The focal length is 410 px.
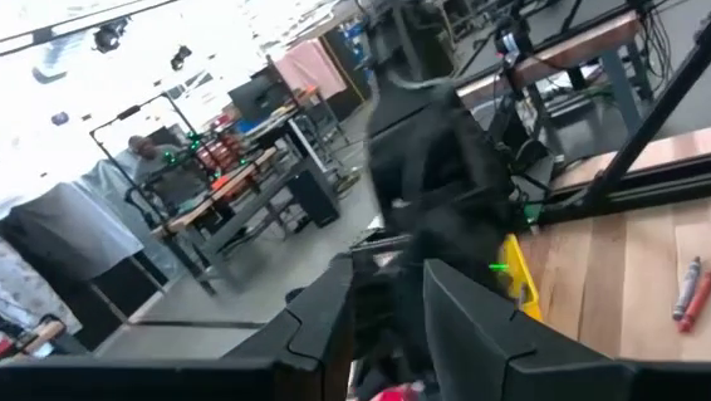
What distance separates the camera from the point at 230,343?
2.983 m

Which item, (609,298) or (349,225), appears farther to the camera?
(349,225)

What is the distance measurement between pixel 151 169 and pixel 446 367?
4.178 m

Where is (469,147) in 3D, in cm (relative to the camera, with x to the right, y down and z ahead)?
(7.4, -3.4, 26.7)

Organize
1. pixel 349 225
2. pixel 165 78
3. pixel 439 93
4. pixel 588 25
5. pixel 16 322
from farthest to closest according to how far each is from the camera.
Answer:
pixel 165 78, pixel 349 225, pixel 16 322, pixel 588 25, pixel 439 93

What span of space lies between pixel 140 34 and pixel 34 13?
4.450ft

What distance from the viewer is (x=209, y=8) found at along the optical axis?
4914 millimetres

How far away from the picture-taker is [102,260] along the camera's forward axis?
13.904ft

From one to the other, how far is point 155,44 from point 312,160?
2299 mm

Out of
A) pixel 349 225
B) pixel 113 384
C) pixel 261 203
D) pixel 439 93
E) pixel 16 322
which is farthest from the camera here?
pixel 261 203

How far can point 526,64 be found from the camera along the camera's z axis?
1563 millimetres

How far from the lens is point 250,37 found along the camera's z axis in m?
5.177

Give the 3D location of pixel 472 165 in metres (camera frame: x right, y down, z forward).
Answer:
(0.076, -0.023, 0.263)

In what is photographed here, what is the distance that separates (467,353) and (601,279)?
1.704ft

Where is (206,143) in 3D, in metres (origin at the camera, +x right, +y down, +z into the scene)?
(-1.476, -0.559, 4.043)

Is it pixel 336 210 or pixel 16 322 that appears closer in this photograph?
pixel 16 322

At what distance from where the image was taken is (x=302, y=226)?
14.724ft

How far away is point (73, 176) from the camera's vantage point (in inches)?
166.07

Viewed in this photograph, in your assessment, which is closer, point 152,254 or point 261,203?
point 261,203

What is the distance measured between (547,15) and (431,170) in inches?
73.95

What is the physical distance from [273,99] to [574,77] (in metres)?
3.226

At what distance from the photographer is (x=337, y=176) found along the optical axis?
490.0 cm

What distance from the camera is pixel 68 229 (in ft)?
13.346
